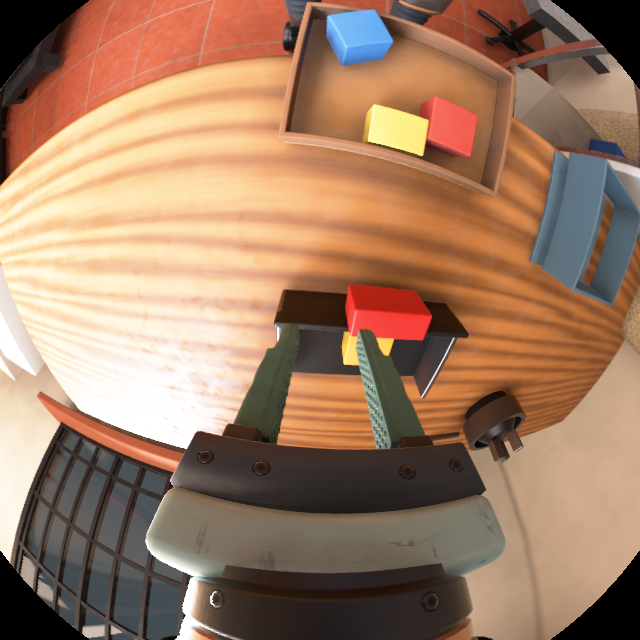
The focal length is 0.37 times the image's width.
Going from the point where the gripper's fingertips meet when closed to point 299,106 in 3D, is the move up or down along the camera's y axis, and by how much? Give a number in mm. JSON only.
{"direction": "up", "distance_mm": 216}

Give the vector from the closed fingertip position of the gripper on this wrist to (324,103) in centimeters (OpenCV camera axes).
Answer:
(-0.1, -21.8, -0.8)

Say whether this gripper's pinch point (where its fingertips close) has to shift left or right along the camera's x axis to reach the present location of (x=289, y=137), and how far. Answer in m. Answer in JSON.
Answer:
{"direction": "left", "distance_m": 0.031}

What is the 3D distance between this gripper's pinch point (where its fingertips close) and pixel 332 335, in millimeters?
148

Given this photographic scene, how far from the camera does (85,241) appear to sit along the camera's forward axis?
0.225m

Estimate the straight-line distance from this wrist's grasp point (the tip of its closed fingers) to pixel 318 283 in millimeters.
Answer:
126

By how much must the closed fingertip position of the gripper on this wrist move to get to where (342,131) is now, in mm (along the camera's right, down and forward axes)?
(16, -193, 9)

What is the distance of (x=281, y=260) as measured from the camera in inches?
10.38

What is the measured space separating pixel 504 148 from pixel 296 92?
8.27 inches

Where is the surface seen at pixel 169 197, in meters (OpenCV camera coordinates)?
(-0.175, -0.143, 0.212)

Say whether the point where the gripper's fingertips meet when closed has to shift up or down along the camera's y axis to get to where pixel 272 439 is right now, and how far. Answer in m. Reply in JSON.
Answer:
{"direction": "down", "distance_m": 0.029}

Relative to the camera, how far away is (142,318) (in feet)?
1.010

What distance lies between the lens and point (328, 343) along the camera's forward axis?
1.059ft

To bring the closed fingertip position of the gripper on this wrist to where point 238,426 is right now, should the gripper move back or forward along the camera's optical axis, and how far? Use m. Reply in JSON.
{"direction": "back", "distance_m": 0.097}

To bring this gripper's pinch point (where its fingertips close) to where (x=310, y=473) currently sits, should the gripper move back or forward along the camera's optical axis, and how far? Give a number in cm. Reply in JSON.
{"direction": "back", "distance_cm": 11.8}

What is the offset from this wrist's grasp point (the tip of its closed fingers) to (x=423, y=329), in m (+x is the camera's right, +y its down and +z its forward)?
(0.092, -0.003, 0.043)

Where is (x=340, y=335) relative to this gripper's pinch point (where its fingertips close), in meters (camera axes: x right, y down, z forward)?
(0.022, 0.008, 0.147)

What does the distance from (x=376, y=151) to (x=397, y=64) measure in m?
0.120

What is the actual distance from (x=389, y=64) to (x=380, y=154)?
11.5 centimetres

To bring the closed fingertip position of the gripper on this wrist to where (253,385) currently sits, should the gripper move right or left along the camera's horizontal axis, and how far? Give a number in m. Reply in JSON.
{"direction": "left", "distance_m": 0.034}
